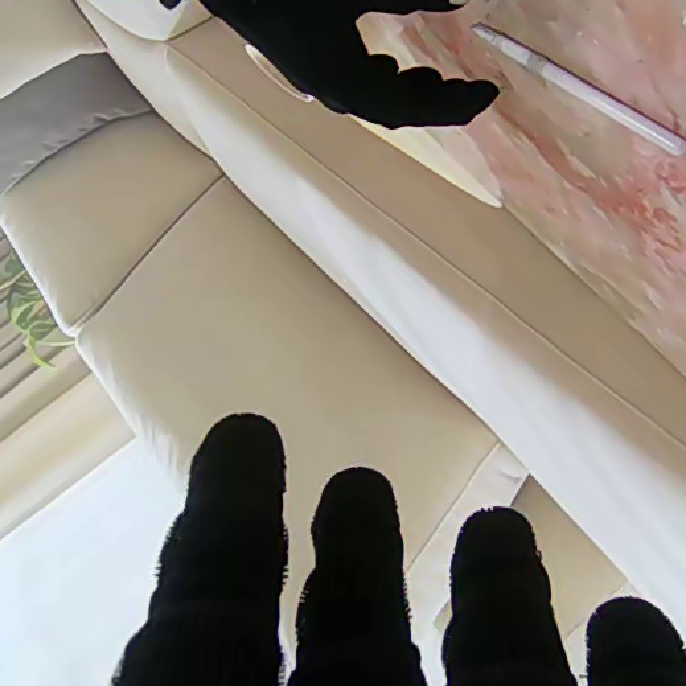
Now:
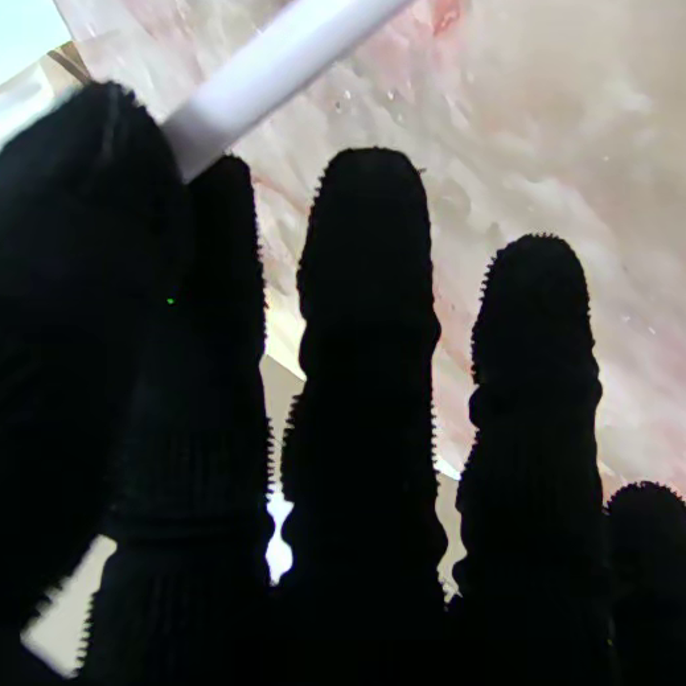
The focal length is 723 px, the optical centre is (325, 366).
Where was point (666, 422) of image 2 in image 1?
[618, 121]
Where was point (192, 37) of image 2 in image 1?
out of view
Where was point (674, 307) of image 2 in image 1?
[605, 18]
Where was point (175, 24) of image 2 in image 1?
out of view
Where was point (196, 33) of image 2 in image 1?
out of view
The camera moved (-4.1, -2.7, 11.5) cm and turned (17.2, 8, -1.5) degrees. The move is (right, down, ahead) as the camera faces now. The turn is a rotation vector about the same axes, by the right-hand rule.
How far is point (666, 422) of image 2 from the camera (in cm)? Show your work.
Same point in image 1: (618, 121)
Lens distortion: small
Corrected for the turn = (618, 121) rotated by (-17.2, -8, 1.5) degrees = (497, 358)
Disparity in x = 497 - 666 = -169 px
Pixels from centre = 497 - 325 = 172 px
Depth = (focal length · move right - pixels from centre · move ahead) / disparity = (723 · (-4.1) - 172 · 11.5) / (-169) = (-2964.3 - 1978) / (-169) = -4942.3 / (-169) = 29.2 cm
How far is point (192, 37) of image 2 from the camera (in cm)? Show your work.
Same point in image 1: out of view, so can't triangulate
Depth by eye ≈ 46.3 cm
